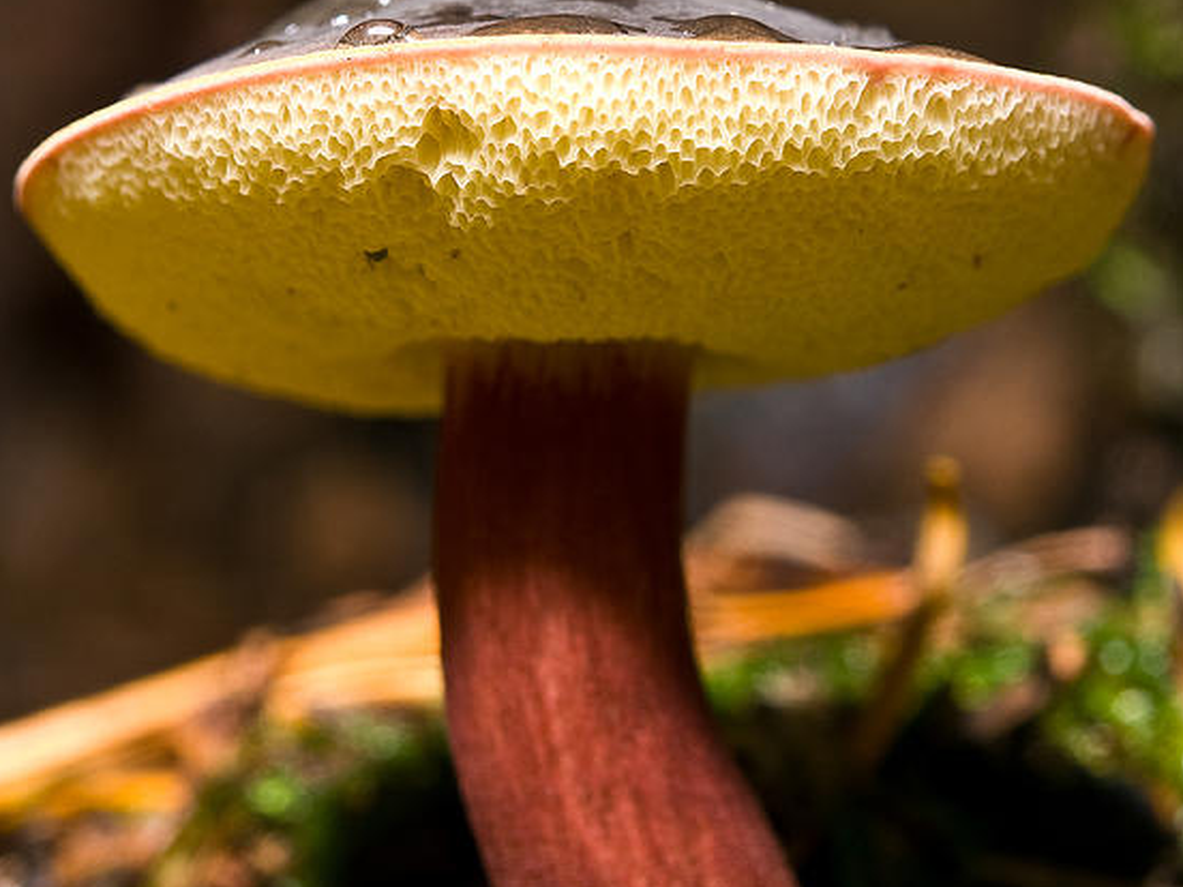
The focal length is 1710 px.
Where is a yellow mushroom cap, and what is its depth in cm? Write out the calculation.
Location: (575, 191)
Edge pixels: (18, 200), (1141, 166)
Size in the image = √((1141 - 18)² + (200 - 166)²) = 1124 px
True size ≈ 5.0 cm
Depth = focal length · true size / size in the image = 1710 · 5.0 / 1124 = 7.6 cm
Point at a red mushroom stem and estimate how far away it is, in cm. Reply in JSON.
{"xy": [588, 656], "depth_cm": 8.8}
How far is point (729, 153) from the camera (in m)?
0.07
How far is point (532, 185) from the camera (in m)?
0.07
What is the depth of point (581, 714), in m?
0.09
